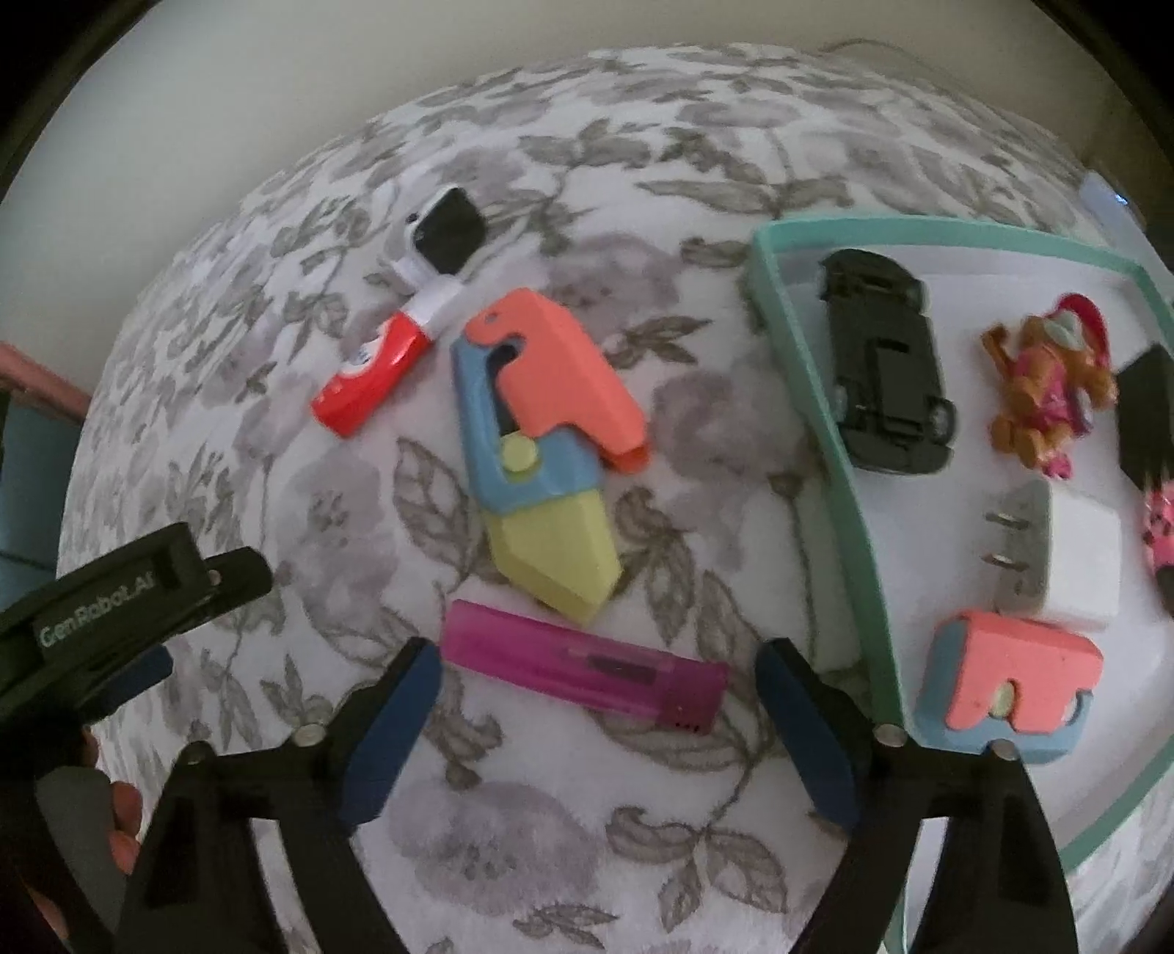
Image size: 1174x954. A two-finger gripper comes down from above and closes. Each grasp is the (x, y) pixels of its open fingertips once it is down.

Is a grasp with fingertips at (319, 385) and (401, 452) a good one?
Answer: Yes

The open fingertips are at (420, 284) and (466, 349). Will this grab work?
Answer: No

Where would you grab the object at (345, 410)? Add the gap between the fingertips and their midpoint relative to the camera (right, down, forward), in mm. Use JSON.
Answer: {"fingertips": [[360, 342], [430, 403]], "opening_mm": 58, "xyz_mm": [-79, -58, 157]}

